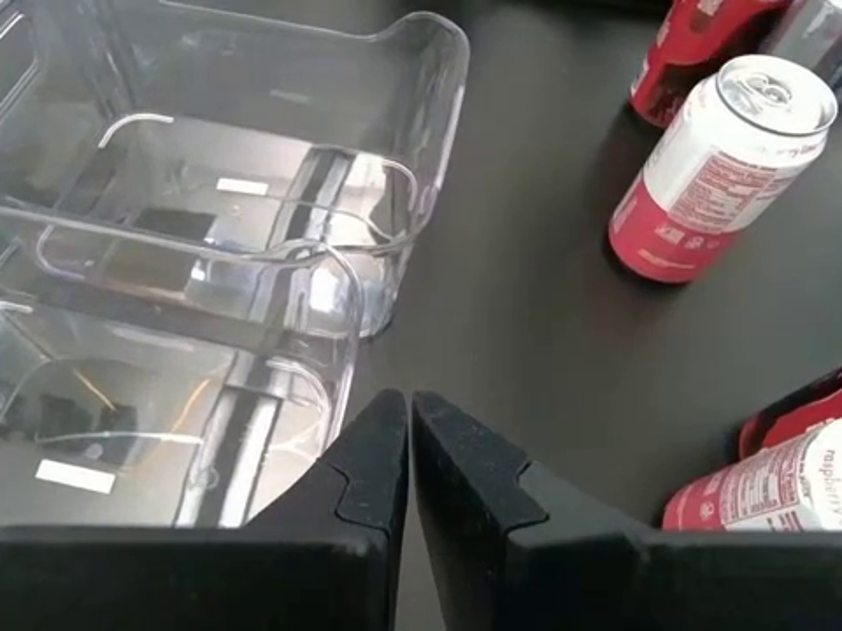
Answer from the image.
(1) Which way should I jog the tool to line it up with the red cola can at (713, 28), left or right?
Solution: Right, that's it.
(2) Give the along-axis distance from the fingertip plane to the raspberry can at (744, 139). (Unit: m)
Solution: About 0.180 m.
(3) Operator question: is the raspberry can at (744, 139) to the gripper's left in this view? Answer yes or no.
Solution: no
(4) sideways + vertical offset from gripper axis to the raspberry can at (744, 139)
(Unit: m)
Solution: Move 0.168 m to the right and 0.046 m up.
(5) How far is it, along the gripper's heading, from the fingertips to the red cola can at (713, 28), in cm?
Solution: Close to 30.8 cm.
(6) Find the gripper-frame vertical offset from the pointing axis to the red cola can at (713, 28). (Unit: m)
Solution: The up/down offset of the red cola can at (713, 28) from the tool axis, in the tool frame, is 0.110 m up.
